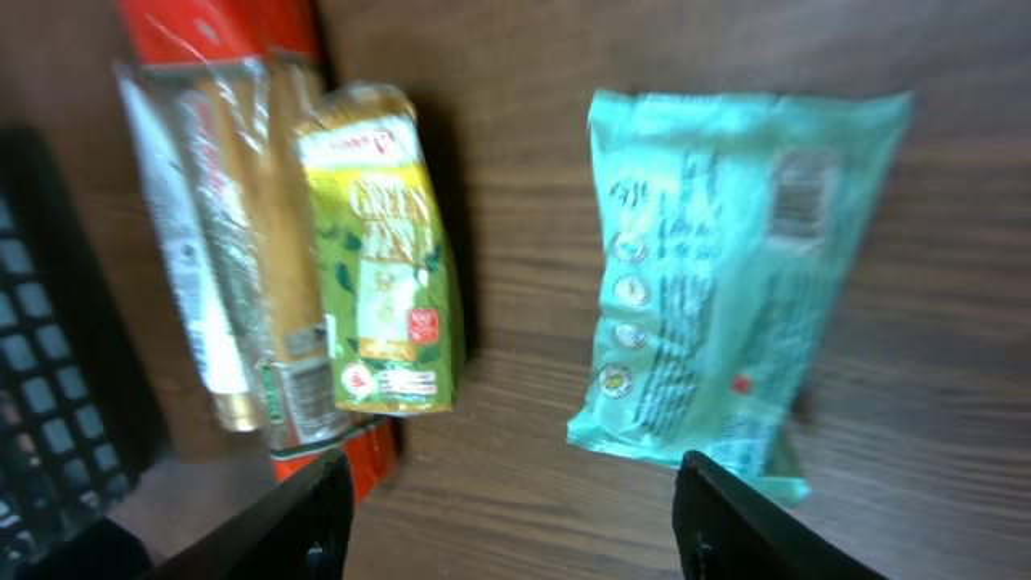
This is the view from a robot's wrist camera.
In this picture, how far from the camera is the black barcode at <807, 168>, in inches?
5.6 in.
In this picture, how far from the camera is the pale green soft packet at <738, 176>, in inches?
5.9 in.
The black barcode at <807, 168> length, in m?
0.025 m, roughly.
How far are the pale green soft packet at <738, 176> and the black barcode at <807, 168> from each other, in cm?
It's about 1.8 cm.
